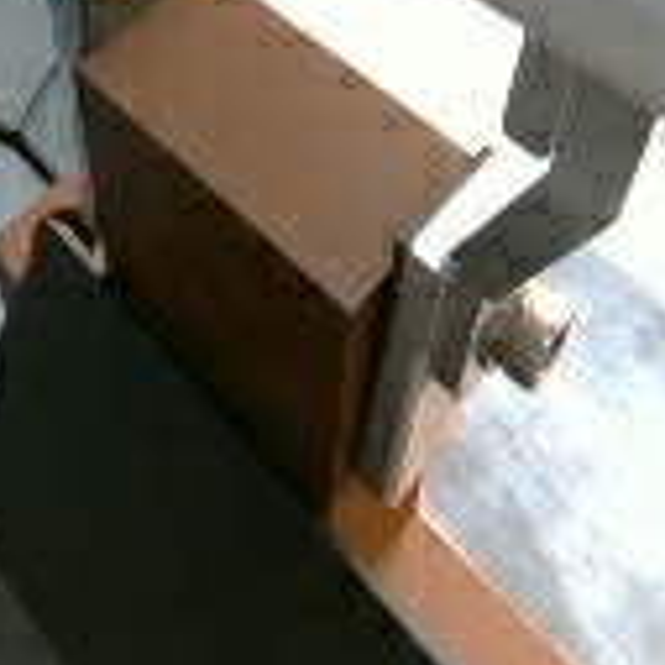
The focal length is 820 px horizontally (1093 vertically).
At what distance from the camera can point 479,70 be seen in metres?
0.632

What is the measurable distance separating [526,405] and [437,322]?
0.320 metres

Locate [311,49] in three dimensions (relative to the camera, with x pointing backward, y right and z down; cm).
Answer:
(-13.3, -0.4, -3.3)

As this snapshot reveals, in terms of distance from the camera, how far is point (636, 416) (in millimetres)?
419

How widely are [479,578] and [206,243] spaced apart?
0.265ft

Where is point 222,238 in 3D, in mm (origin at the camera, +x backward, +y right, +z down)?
(-120, -16, -10)

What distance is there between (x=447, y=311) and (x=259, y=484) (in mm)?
44

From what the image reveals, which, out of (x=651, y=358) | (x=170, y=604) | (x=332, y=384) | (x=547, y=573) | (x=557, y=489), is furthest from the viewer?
(x=651, y=358)

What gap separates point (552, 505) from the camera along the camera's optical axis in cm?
38.3

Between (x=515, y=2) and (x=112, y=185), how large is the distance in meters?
0.081

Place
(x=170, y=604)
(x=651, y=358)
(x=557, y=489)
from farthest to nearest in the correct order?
1. (x=651, y=358)
2. (x=557, y=489)
3. (x=170, y=604)

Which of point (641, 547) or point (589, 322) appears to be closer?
point (641, 547)

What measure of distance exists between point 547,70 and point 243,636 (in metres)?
0.078

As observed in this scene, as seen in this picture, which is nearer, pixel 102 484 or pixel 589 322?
pixel 102 484

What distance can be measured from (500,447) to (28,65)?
325 mm

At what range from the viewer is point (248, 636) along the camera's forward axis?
0.131 m

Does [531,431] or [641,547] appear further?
[531,431]

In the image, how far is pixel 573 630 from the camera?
35.0cm

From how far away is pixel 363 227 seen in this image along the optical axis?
0.115 m

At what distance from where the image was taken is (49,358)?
0.511 ft

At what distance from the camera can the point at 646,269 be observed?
54.8 cm

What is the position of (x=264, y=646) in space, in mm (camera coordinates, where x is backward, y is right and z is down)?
(-130, -11, 38)

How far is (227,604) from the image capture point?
0.439 ft
